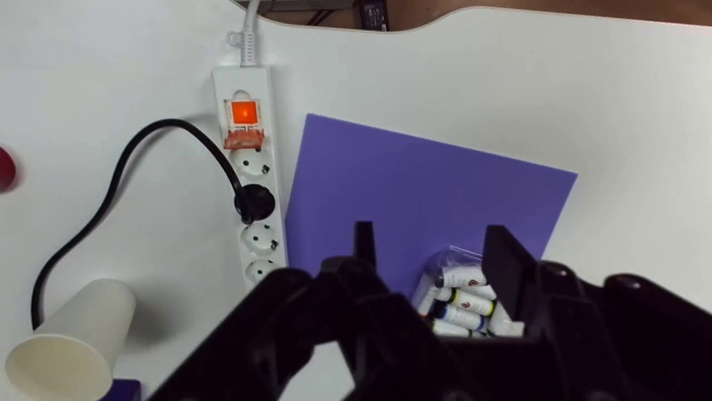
how far away is the surface at (126, 112) from the camera in this shot
A rough figure will do. Answer in a sentence. The surface at (126, 112) is at a depth of 40 cm.
The surface at (607, 130) and the lit switch at (244, 112): which of them is farther from the lens? Answer in a sentence. Of the surface at (607, 130) and the lit switch at (244, 112), the one sitting further away is the surface at (607, 130).
Is the surface at (19, 62) more remote from the camera than the surface at (329, 25)? Nope
